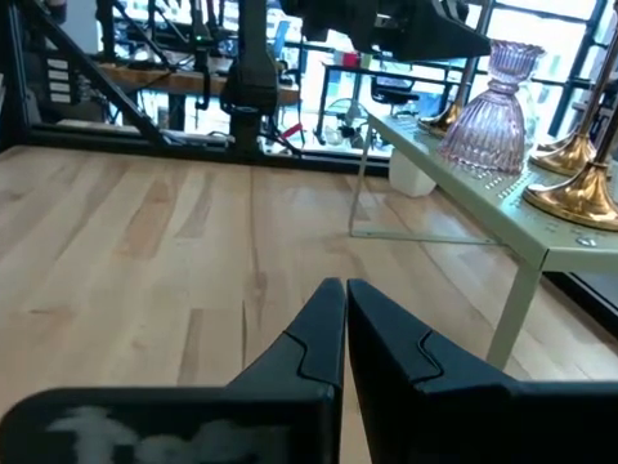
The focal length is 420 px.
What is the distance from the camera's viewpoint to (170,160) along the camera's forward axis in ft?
2.317

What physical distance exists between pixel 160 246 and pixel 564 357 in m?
0.406

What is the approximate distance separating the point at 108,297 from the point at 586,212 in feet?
1.181

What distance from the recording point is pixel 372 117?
0.462m

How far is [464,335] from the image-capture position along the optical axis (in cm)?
37.9

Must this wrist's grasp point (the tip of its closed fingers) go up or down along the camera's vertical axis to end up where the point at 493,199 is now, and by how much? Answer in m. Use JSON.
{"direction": "up", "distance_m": 0.038}

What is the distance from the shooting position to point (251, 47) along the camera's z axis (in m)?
0.666

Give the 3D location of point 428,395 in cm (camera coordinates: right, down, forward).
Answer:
(1.6, 2.2, 5.7)

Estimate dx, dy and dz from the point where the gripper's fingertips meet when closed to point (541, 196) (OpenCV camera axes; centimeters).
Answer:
(13.0, -4.0, 14.3)

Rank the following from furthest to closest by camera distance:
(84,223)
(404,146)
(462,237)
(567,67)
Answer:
(567,67), (462,237), (84,223), (404,146)

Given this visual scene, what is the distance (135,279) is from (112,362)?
10.9 cm

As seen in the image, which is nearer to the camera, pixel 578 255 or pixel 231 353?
pixel 578 255

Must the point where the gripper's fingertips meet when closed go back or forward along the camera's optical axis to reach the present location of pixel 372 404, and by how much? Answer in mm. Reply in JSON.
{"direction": "back", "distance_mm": 27}

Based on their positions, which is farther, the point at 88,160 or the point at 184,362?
the point at 88,160

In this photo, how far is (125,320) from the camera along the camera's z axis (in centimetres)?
33.6

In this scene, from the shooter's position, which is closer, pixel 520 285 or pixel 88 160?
pixel 520 285

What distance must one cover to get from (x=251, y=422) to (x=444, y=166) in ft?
0.958

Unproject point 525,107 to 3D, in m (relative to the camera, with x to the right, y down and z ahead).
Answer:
(0.171, -0.098, 0.326)

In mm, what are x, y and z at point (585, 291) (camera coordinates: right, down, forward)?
(299, 65, 446)

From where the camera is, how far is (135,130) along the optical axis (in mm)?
736

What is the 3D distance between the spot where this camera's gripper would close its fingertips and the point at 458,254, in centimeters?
45.5

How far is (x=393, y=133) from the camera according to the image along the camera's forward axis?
1.303 feet

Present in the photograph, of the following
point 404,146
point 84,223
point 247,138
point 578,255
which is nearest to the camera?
point 578,255

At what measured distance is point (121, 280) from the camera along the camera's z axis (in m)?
0.383

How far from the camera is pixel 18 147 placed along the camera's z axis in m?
0.668

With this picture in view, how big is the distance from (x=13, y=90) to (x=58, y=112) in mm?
80

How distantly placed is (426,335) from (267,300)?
12.60 inches
